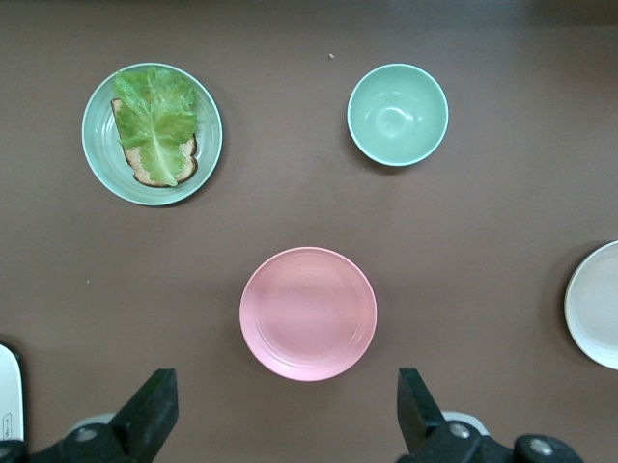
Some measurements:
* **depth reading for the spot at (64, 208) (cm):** 55.8
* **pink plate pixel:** (307, 313)
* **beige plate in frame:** yes
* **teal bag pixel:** not in frame
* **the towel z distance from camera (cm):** no towel in view
